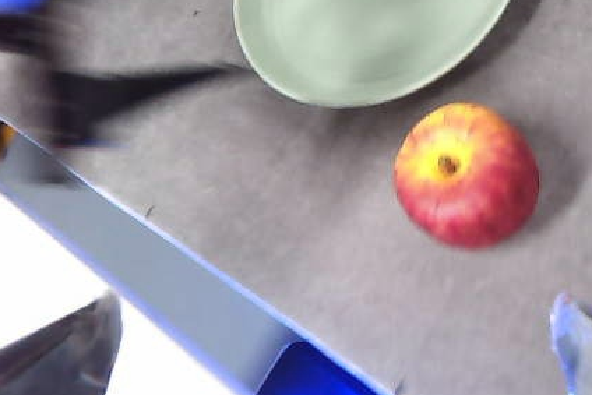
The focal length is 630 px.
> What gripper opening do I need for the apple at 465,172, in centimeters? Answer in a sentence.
The apple at 465,172 measures 7.1 cm across.
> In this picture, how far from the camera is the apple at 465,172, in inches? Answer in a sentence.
The camera is separated from the apple at 465,172 by 11.8 in.
